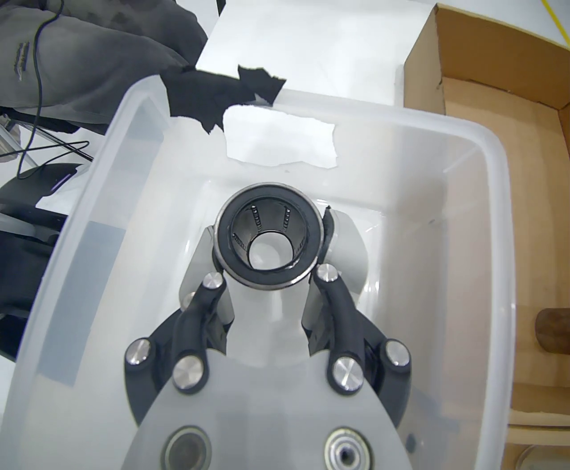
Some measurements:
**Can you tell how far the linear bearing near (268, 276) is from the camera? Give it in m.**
0.099 metres

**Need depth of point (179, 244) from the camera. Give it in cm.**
18.6 centimetres

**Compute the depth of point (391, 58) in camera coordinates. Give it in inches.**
9.5 inches

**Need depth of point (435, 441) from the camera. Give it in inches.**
3.4 inches

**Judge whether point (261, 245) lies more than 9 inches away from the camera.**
Nope

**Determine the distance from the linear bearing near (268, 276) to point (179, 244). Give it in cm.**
12.1 centimetres

